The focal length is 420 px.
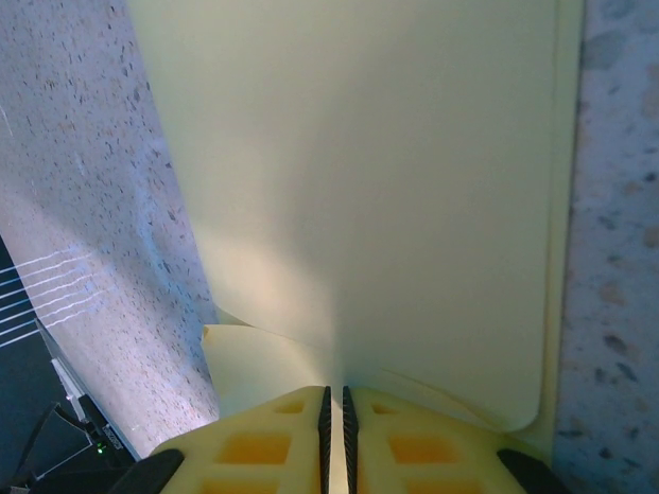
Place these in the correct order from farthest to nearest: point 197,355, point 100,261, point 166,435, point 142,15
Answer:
point 166,435
point 100,261
point 197,355
point 142,15

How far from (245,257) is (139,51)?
0.059 m

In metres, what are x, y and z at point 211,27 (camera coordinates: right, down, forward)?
(-0.023, -0.043, 0.081)

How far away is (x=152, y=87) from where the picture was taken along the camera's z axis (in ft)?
0.349

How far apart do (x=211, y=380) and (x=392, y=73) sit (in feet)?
0.445

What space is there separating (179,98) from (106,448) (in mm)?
463

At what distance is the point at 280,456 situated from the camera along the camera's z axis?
0.067 m

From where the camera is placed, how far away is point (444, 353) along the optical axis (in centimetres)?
6.9

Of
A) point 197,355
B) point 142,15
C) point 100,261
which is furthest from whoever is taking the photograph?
point 100,261

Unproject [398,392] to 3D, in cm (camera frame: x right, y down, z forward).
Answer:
(1.4, 2.9, 8.1)

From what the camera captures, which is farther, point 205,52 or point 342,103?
point 205,52

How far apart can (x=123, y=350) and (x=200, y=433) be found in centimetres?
21.7

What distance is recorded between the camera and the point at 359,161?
0.067 m

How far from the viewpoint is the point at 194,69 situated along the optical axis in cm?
9.0

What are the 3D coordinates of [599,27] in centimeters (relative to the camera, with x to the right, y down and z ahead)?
(2.6, -2.1, 4.0)

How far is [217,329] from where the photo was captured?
0.434 ft

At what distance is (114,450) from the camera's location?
1.410ft

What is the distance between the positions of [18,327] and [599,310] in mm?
783

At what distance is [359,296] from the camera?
0.079 meters

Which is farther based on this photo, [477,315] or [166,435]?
[166,435]

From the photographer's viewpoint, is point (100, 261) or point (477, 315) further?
point (100, 261)

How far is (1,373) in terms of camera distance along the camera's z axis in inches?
24.95

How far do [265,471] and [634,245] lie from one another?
54 millimetres
